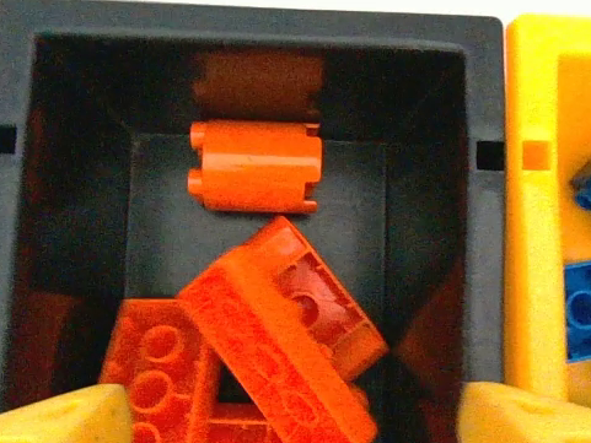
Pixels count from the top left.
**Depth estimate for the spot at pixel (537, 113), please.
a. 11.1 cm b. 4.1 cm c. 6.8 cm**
a. 11.1 cm

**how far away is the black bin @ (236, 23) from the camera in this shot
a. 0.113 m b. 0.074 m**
a. 0.113 m

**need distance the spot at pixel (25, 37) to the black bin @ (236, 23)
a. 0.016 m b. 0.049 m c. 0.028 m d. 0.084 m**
b. 0.049 m

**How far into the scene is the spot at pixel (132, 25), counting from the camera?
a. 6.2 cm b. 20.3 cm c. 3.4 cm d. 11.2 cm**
d. 11.2 cm

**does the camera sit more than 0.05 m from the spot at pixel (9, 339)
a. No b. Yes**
b. Yes

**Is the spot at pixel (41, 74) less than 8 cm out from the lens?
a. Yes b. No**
b. No

